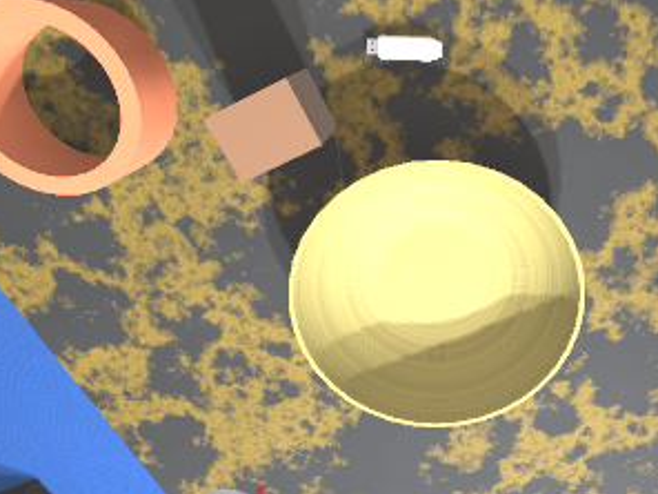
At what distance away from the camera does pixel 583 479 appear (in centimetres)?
43.2

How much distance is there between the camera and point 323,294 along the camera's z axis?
0.38 m

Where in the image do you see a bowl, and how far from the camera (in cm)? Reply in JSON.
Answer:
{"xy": [436, 292], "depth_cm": 39.1}

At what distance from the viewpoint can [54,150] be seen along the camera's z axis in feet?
1.27

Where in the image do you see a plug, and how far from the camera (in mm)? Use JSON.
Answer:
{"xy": [405, 47], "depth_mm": 338}

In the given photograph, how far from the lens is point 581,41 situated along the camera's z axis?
0.33 metres

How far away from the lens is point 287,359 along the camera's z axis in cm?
43.2

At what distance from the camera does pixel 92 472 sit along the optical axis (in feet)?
5.29

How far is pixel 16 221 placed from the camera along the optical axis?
1.394ft

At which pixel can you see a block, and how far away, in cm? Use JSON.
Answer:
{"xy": [272, 125], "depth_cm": 31.8}

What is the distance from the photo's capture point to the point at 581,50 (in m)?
0.33
